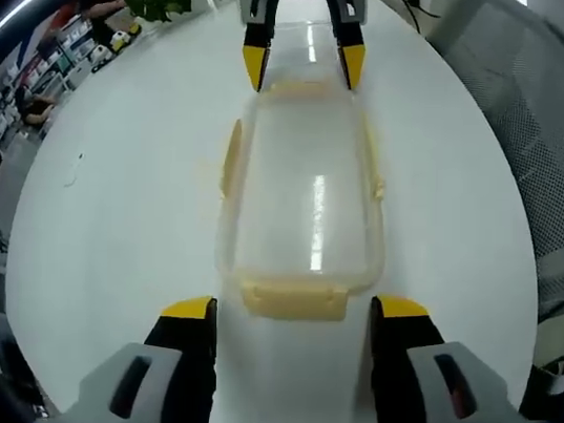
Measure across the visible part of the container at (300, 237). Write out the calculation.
Physical size ≈ 11.5 cm
Opposite edges: (223, 200), (380, 200)
Size in pixels = 380 - 223 = 157 px
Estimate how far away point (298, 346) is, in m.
0.112
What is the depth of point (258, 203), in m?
0.157
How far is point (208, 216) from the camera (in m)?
0.157
